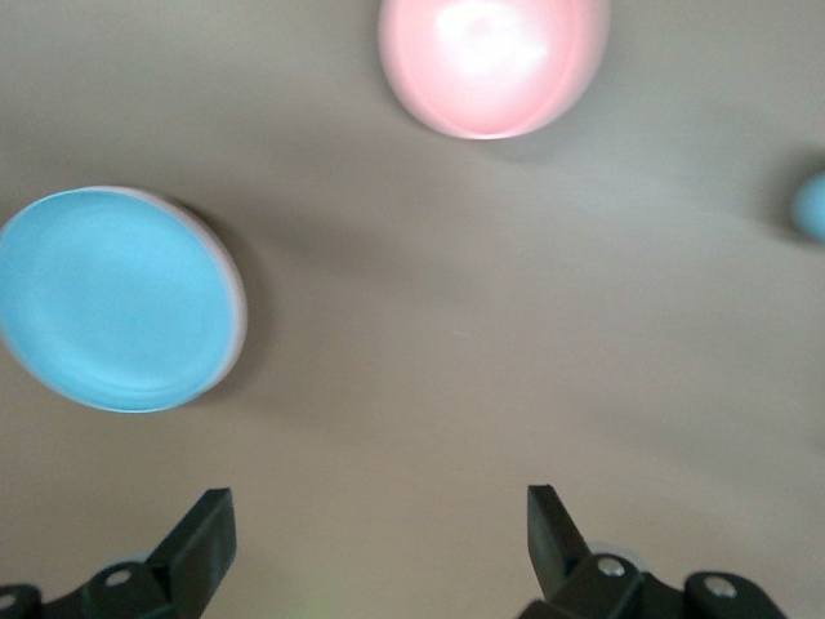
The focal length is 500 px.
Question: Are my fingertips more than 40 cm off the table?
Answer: no

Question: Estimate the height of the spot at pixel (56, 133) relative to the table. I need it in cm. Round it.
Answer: around 0 cm

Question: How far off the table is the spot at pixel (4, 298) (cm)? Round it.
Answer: around 4 cm

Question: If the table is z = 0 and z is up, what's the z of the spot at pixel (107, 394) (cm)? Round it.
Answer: around 3 cm

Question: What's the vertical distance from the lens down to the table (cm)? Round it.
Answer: around 43 cm

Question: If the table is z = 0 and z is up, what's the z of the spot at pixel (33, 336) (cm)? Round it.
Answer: around 3 cm

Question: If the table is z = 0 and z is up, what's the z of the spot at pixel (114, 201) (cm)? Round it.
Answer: around 2 cm

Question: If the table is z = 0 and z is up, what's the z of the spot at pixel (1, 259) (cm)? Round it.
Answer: around 4 cm

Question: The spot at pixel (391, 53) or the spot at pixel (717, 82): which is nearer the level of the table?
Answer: the spot at pixel (717, 82)

